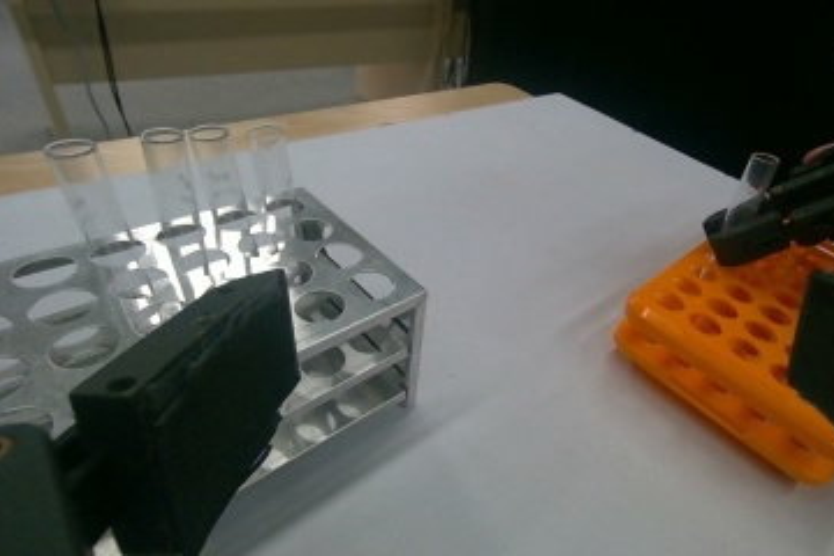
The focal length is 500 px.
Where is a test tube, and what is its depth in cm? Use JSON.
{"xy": [75, 156], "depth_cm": 17.0}
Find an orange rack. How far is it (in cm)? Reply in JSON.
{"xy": [705, 330], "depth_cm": 27.1}
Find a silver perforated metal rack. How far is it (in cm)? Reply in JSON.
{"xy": [82, 302], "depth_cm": 17.7}
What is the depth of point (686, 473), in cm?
24.8
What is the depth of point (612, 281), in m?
0.36
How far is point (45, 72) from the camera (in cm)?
122.6
